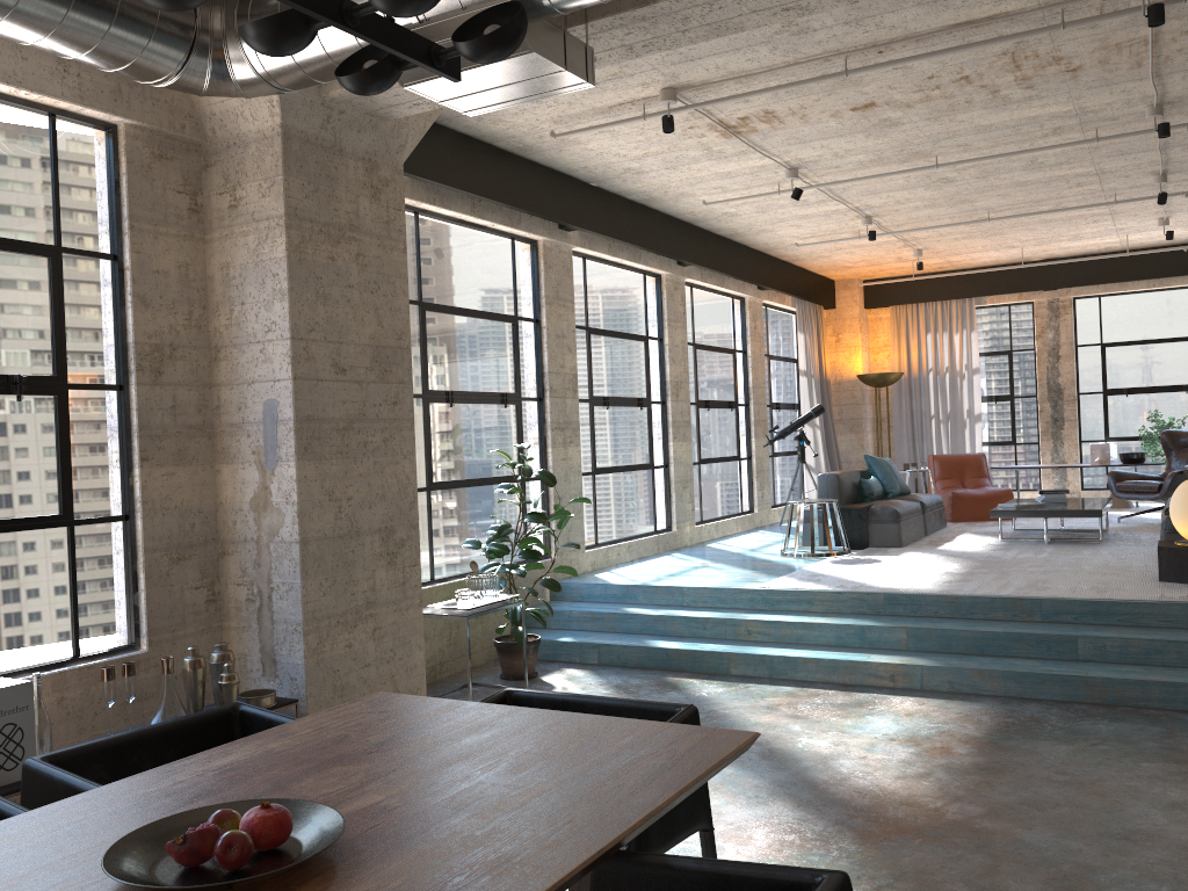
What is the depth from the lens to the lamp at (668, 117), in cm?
631.0
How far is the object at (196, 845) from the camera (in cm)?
192.8
